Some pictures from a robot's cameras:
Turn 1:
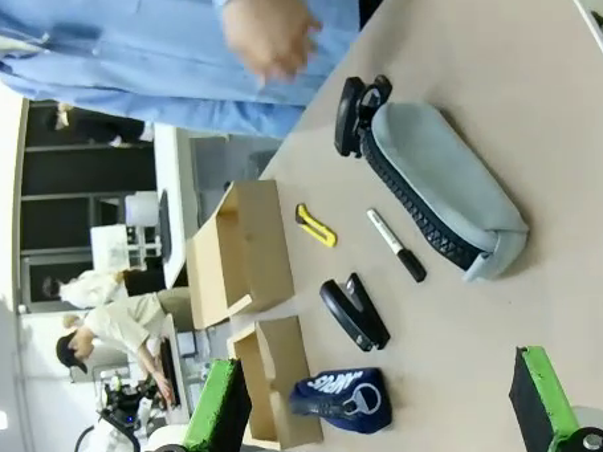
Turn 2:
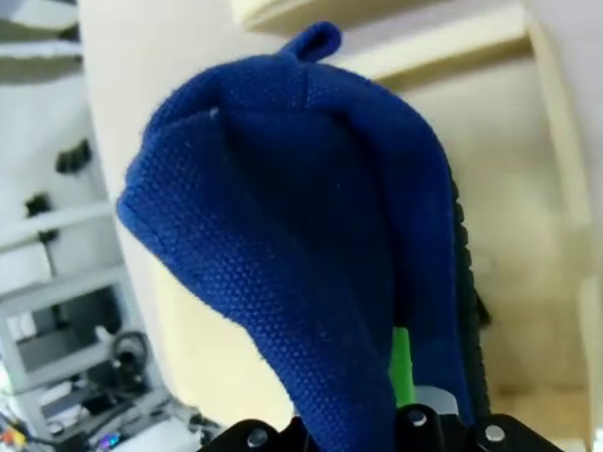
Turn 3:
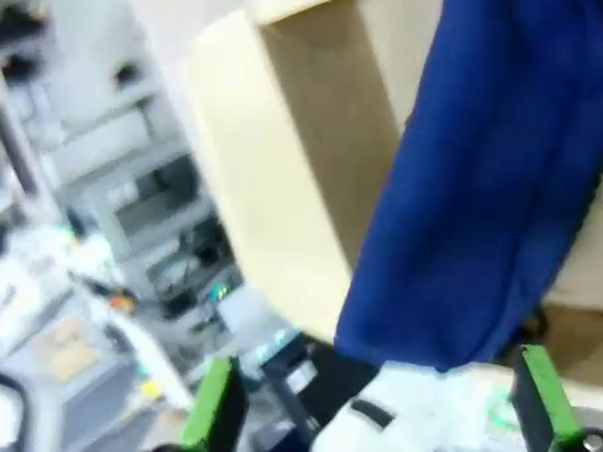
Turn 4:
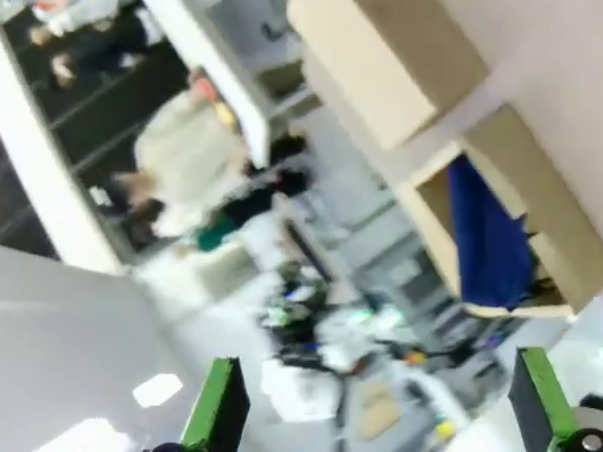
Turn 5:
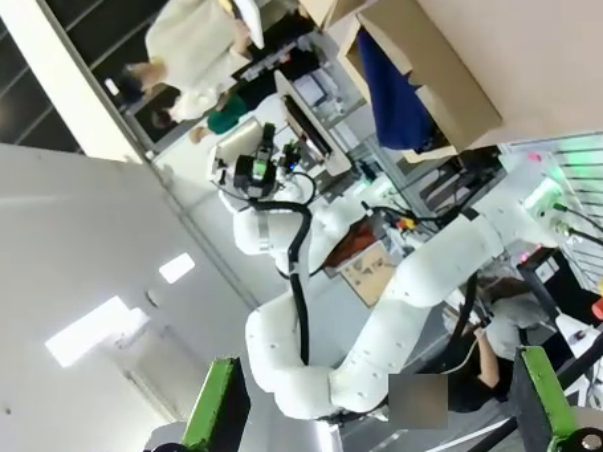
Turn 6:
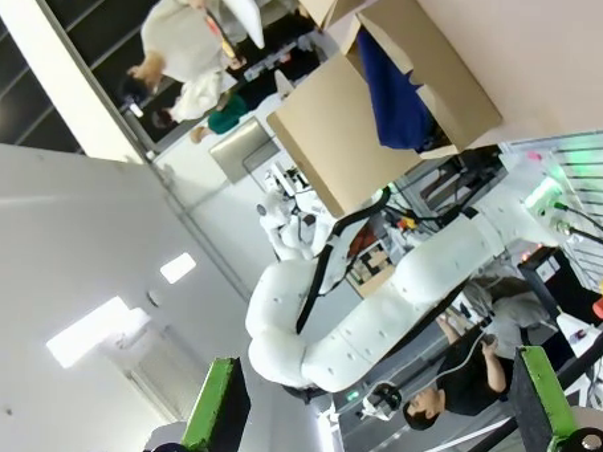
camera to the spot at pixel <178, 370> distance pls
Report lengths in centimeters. 300.8 centimetres, roughly.
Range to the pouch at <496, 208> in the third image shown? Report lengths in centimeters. About 20.5 centimetres.
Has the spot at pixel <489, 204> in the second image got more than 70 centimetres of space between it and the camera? No.
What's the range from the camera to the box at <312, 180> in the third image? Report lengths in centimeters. Looks like 28.7 centimetres.
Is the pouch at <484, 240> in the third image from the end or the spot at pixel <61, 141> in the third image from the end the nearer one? It looks like the pouch at <484, 240> in the third image from the end is nearer.
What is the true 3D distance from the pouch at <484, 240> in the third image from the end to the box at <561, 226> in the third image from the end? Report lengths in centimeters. About 10.3 centimetres, straight-line.
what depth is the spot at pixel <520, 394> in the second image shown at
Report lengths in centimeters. It's about 31.2 centimetres away.
